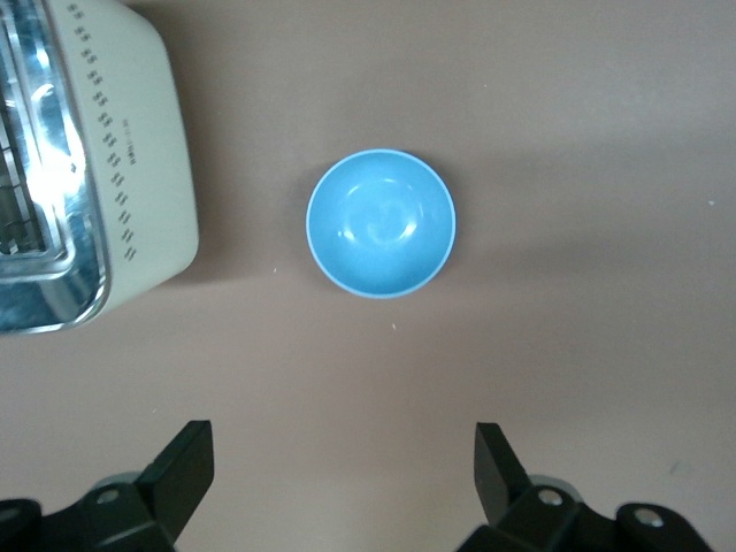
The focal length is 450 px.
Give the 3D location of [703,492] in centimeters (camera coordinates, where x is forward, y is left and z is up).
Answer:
(52.3, -39.2, -25.1)

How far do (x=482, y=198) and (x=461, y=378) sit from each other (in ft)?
0.647

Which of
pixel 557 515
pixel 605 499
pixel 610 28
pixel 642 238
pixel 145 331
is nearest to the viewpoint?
pixel 557 515

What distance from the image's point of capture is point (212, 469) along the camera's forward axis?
150 millimetres

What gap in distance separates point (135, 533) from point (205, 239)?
40.3 cm

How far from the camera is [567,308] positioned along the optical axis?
468 millimetres

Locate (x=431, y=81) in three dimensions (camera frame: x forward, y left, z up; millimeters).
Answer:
(415, -56, 187)

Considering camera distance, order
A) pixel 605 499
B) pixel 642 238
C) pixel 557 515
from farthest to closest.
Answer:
pixel 605 499 → pixel 642 238 → pixel 557 515

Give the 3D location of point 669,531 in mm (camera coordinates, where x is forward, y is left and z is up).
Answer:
(92, -62, -52)

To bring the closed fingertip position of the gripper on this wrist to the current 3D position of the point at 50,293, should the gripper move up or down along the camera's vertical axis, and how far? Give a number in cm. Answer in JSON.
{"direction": "up", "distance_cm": 5.4}

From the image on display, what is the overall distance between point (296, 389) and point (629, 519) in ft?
1.427

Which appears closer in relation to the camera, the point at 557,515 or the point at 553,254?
the point at 557,515

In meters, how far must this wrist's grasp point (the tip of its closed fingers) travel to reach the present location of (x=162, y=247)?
0.278

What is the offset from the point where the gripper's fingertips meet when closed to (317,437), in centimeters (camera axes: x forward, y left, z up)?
(35.3, 5.2, -12.0)

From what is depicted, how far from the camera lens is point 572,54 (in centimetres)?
40.6

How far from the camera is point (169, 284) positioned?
1.557 feet

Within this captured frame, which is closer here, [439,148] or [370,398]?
[439,148]

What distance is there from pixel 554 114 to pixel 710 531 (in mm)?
532

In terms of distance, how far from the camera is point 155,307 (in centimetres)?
48.2

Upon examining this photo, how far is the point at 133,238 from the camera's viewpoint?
0.326 meters

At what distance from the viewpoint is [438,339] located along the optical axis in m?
0.482

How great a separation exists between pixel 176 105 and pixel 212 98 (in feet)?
0.118

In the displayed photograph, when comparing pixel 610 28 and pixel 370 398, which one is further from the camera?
pixel 370 398

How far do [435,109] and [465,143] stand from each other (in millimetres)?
43

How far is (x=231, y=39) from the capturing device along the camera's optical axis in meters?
0.410

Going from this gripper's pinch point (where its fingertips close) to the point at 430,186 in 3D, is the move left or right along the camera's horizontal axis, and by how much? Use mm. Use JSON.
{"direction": "right", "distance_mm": 64}

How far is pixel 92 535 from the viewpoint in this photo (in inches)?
3.69
